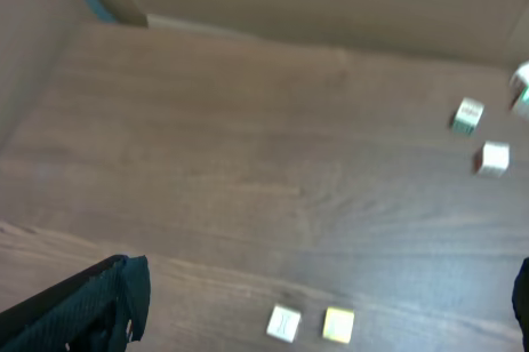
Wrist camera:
Prompt: Told to pick the object farther left in the photo, which should the robot choose: the acorn-marked cube seen at 493,156 or the plain pale cube seen at 285,321?
A: the acorn-marked cube B: the plain pale cube
Response: B

Prompt: If a divider is placed between the plain pale cube seen at 285,321 and the acorn-marked cube seen at 493,156, on which side of it in the image does the acorn-marked cube seen at 493,156 end up, right or left?
A: left B: right
Response: B

Prompt: A scanner reads this picture one horizontal line at a time, beginning with the top line. Which of the acorn-marked cube seen at 493,156 or the plain pale cube seen at 285,321 does it reach first?
A: the acorn-marked cube B: the plain pale cube
Response: A

